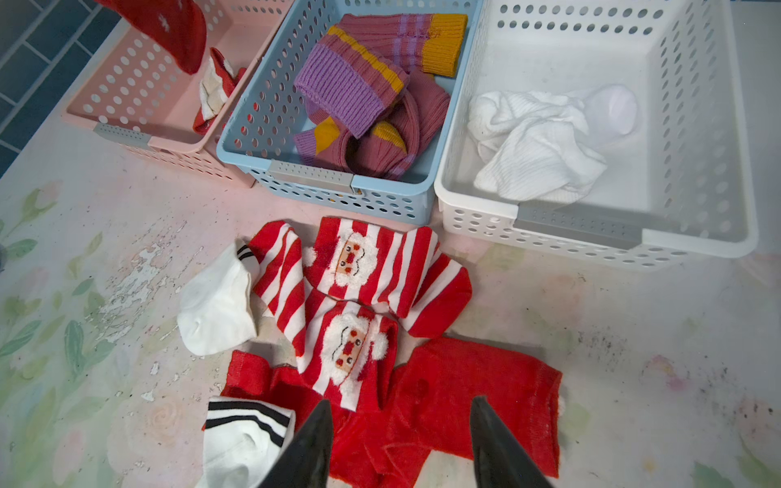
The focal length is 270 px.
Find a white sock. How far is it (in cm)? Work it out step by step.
Location: (215, 321)
Endpoints: (215, 352), (220, 255)
Span in the image = sqrt((220 - 215)**2 + (352 - 255)**2) = 97 px
Physical span ~ 9.5 cm
Distance from the camera = focal length * physical span / span in the image = 270 * 9.5 / 97 = 26.4 cm
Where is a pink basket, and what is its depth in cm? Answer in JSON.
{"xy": [136, 102], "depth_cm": 36.7}
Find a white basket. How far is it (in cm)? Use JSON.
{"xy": [668, 205], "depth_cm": 25.3}
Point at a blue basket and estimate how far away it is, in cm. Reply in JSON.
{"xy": [256, 146], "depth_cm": 30.1}
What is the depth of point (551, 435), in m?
0.208
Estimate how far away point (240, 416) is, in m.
0.241
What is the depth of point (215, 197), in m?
0.354
